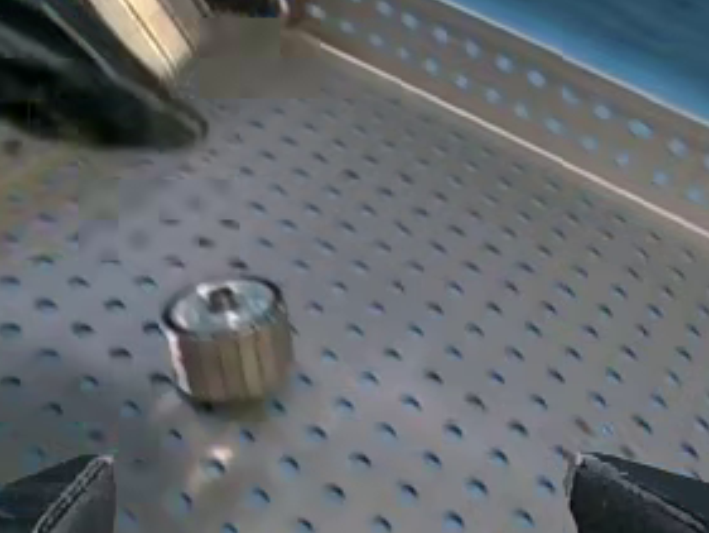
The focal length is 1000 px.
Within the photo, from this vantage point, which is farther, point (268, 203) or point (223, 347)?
point (268, 203)

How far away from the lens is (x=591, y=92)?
16.44 inches

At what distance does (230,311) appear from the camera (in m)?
0.27

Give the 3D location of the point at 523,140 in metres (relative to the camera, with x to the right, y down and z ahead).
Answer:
(0.069, -0.051, 0.439)

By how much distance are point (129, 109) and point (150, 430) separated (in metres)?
0.13

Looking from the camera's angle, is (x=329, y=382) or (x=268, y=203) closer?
(x=329, y=382)

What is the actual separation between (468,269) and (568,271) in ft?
0.13

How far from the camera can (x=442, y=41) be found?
0.44m

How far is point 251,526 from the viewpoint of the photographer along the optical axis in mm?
252

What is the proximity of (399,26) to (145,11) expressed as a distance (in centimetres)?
28.1

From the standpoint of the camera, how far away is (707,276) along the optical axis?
1.294 feet

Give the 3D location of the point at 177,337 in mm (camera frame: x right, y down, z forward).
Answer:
(-49, 20, 270)

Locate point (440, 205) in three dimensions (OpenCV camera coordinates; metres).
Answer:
(0.031, -0.022, 0.388)

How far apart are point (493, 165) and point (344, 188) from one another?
7.1 cm

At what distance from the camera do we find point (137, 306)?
0.997 feet

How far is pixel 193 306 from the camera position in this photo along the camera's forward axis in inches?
10.93

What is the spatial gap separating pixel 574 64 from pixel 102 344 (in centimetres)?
22.8

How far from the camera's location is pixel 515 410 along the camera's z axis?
12.22 inches

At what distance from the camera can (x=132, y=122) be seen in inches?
6.49

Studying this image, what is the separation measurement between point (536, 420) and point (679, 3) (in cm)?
33.4
